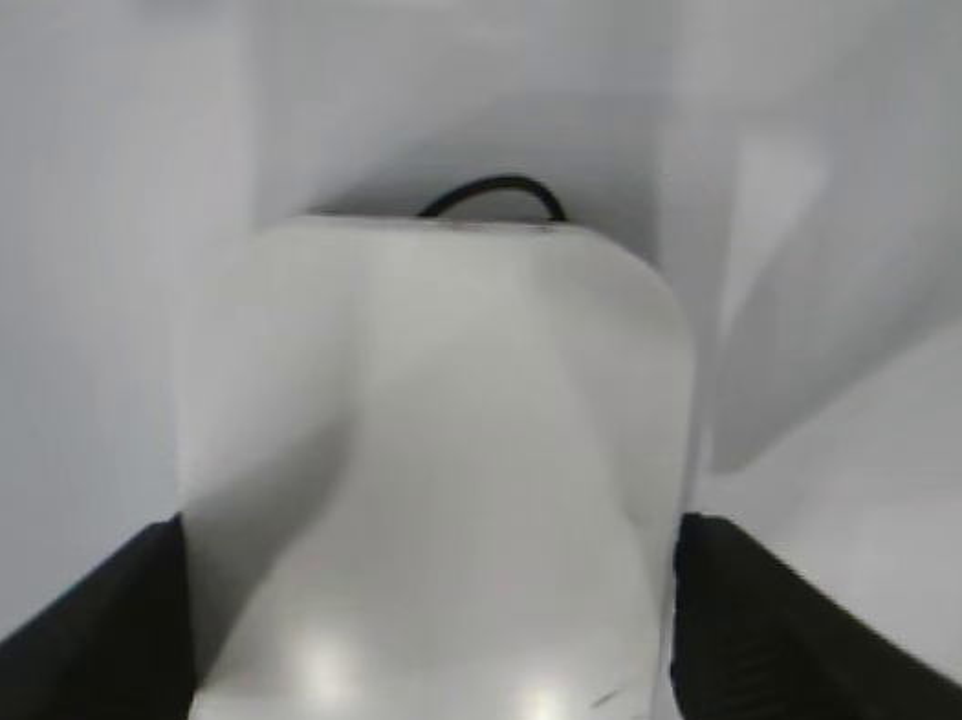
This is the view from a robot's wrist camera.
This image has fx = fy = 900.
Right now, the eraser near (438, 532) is 1.3 centimeters from the gripper tips.
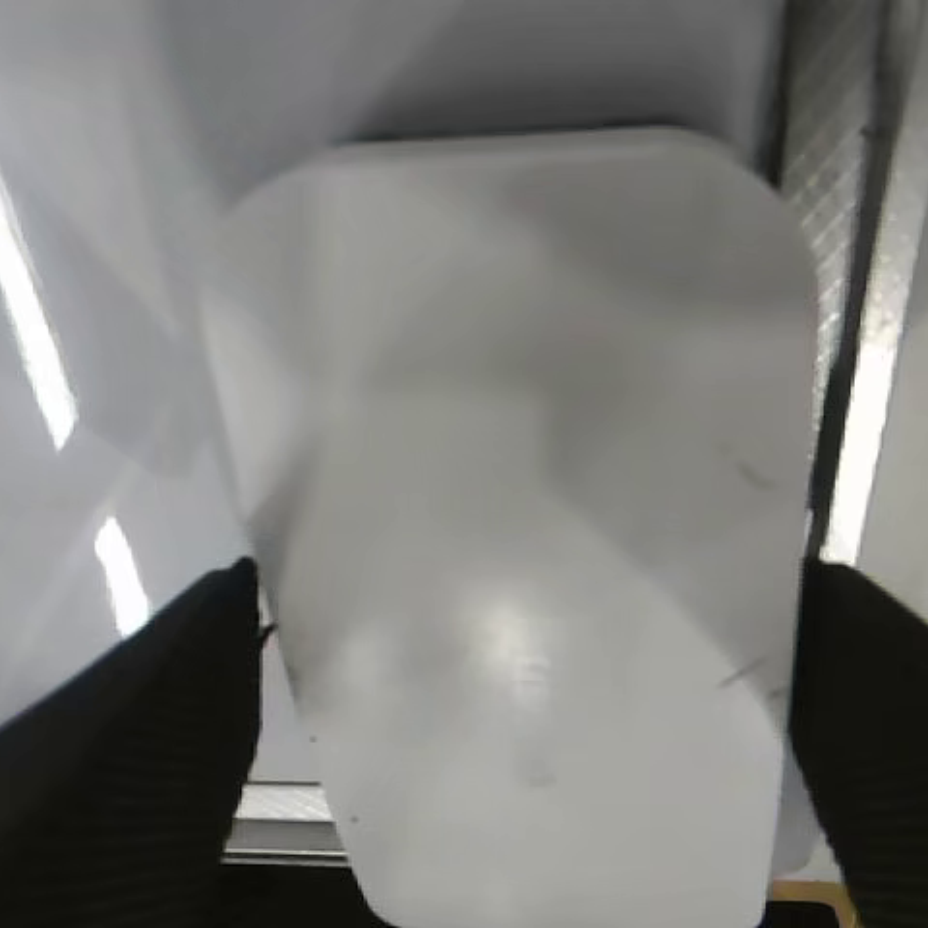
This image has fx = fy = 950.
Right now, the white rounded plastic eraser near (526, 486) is 2.3 centimeters from the gripper tips.
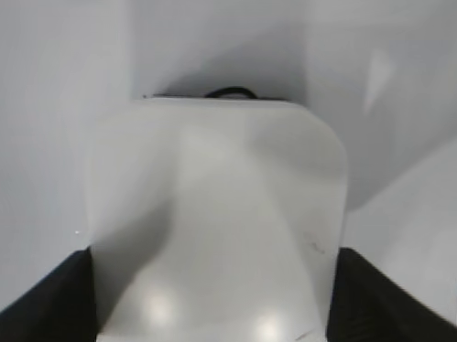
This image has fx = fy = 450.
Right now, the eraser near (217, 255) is 1.5 centimeters from the gripper tips.
